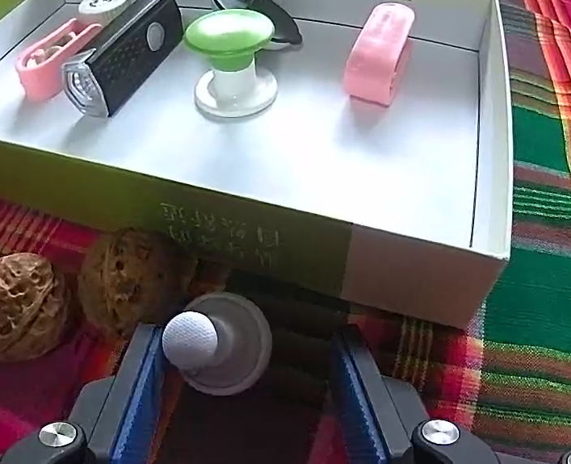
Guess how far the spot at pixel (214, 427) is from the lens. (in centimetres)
About 11.8cm
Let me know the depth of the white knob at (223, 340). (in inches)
About 4.3in
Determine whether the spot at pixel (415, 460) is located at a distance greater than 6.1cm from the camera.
Yes
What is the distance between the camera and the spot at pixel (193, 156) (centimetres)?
About 17.5cm
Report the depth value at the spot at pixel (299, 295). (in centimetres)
About 14.0cm
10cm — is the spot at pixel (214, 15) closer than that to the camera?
No
